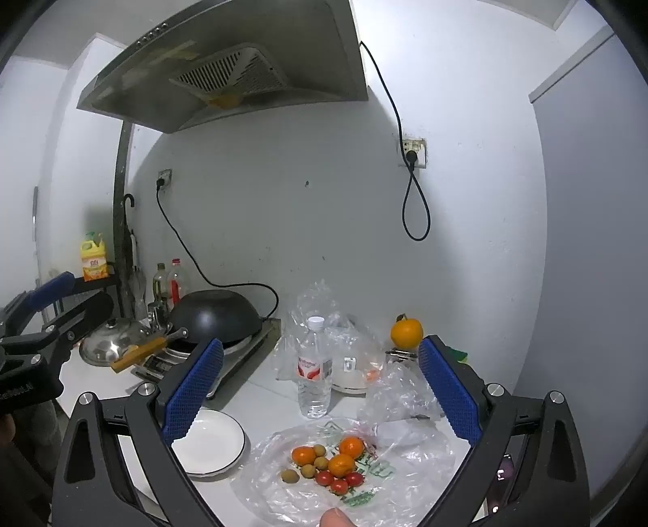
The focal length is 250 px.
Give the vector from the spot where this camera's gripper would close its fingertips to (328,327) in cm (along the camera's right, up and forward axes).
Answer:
(1.8, -11.7, 47.2)

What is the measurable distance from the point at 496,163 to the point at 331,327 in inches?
28.42

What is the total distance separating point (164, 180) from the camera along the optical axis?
911mm

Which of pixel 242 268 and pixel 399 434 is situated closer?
pixel 399 434

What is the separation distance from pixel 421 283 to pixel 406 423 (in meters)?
0.46

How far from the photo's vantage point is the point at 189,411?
0.237 ft

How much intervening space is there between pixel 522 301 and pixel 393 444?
664 millimetres

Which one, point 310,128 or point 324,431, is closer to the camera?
point 324,431

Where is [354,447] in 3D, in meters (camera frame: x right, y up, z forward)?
(0.057, -0.312, 0.343)

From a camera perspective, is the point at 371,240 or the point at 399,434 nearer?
the point at 399,434

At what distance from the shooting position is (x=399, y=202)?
712 mm

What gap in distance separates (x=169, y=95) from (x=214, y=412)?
0.98 meters

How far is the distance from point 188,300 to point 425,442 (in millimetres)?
694

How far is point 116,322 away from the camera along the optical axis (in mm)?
651

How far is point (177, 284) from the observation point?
0.81 m

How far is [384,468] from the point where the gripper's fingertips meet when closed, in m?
0.38

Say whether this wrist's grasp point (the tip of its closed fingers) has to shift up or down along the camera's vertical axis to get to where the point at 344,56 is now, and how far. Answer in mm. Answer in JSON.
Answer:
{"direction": "up", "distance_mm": 548}

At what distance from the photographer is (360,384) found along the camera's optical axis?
1.749ft

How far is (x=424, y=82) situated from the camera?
2.051ft

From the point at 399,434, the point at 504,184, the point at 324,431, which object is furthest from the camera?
the point at 504,184

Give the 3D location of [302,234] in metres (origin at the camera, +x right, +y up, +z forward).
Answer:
(-0.060, 0.098, 0.800)

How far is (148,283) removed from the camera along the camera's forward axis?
1.02m

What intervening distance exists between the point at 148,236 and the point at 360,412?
3.726 feet

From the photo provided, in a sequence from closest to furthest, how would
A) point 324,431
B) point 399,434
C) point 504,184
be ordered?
point 399,434 < point 324,431 < point 504,184

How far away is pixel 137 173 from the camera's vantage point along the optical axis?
96.2 cm

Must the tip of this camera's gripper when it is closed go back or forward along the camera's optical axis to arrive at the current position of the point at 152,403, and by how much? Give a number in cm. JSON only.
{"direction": "back", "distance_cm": 6.9}

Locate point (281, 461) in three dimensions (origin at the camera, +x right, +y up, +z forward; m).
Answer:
(-0.068, -0.340, 0.330)
